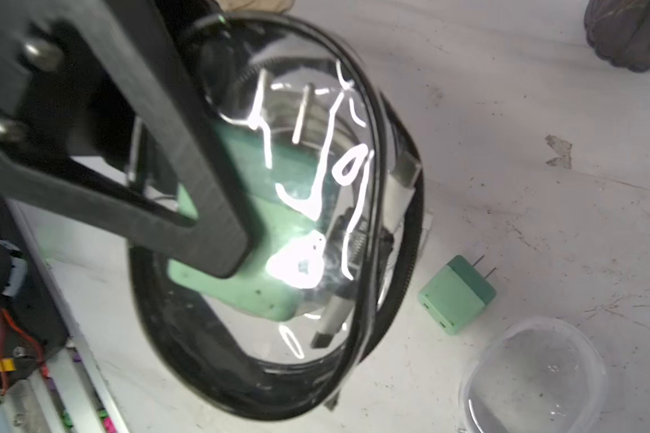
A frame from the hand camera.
(1) With view-space z negative in front of the camera, would the packed charger near <270, 275> or the loose mint-green charger near <456, 297> have a z of smaller magnitude? Pick the packed charger near <270, 275> or the loose mint-green charger near <456, 297>.
A: the loose mint-green charger
B: the packed charger
Solution: B
(2) If a depth map placed the packed charger near <270, 275> at the distance where the loose mint-green charger near <456, 297> really is, would the mapped distance for the packed charger near <270, 275> be too low or too high?
A: too high
B: too low
Solution: A
(3) If I drag the packed charger near <270, 275> straight toward the loose mint-green charger near <456, 297>, which way does it move in the image, left or right?
A: left
B: right
Solution: B
